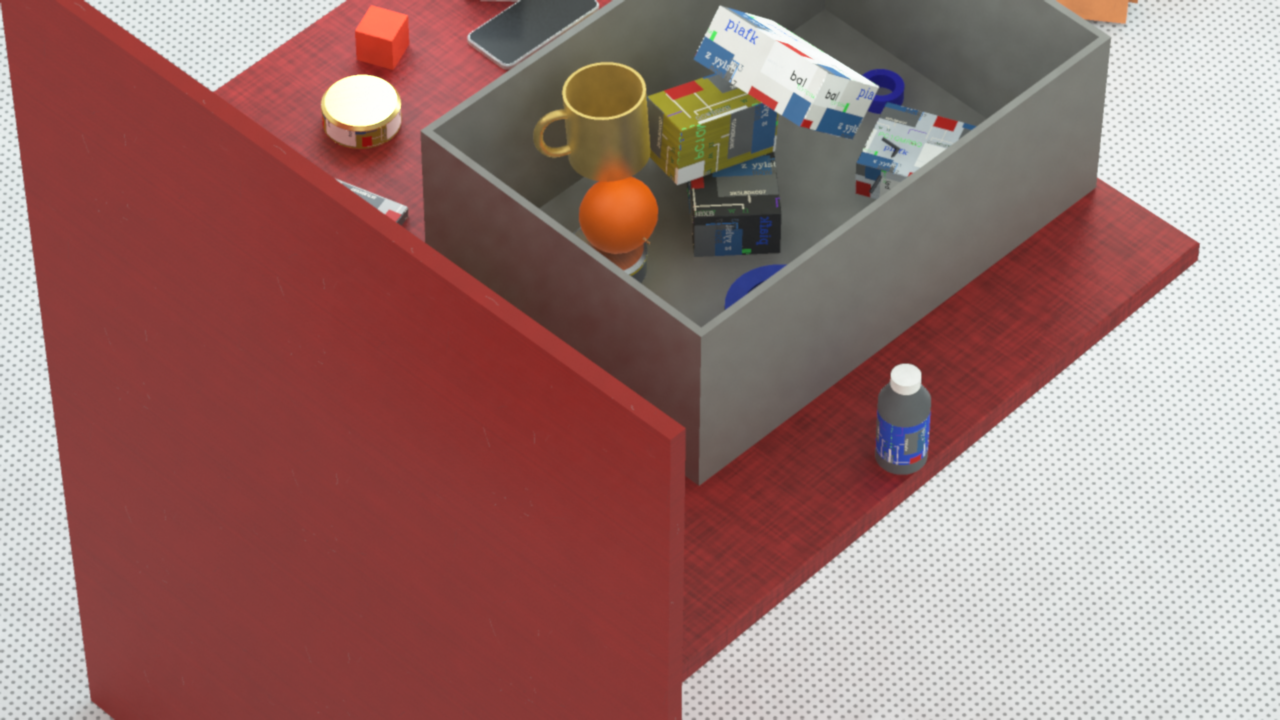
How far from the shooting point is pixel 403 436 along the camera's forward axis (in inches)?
190.17

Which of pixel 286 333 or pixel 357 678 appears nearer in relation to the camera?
pixel 286 333

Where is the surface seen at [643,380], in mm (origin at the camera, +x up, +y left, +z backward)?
(-20, -3, -4867)

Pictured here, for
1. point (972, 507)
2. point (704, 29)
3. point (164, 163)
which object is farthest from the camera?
point (972, 507)

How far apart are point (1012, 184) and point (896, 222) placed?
19.4 centimetres

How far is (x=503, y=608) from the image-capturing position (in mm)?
4880

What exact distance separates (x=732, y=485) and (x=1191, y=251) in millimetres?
588

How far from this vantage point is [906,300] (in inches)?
197.22

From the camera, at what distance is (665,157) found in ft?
16.639

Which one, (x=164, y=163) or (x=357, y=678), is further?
(x=357, y=678)

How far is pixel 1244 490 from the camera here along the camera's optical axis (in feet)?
19.684

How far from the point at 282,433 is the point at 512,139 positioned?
0.386 metres

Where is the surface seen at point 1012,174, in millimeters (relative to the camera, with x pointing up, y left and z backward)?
(191, -384, -5029)

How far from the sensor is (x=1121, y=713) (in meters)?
5.763

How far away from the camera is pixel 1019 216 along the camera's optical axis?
5.092 metres

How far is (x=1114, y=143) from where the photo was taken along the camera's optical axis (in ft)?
21.025

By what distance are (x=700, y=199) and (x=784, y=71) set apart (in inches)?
7.68
